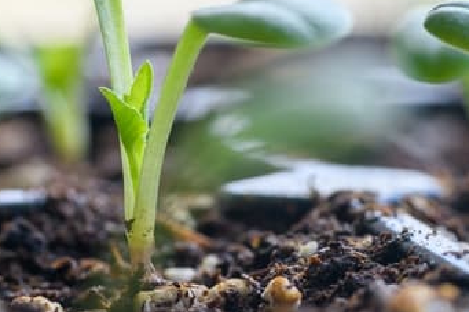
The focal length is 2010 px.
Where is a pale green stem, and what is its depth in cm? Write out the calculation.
Position in the image: (158, 147)
Opposite edges: (134, 265), (191, 21)
Size in pixels = sqrt((191 - 134)^2 + (265 - 21)^2) = 251 px
Actual size ≈ 2.1 cm
Distance = focal length * actual size / size in pixels = 2010 * 2.1 / 251 = 16.8 cm
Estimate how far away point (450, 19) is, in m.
0.158
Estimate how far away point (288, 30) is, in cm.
15.6
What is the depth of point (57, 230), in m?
0.190
